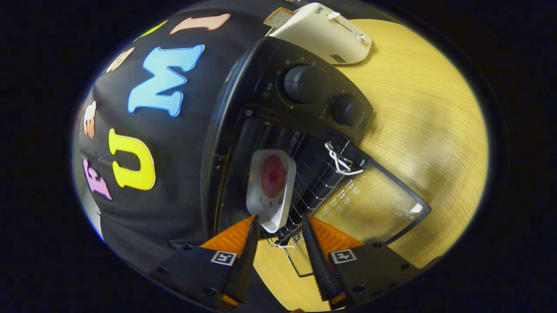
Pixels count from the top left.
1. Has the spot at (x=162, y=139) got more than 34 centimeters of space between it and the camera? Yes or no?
Yes.
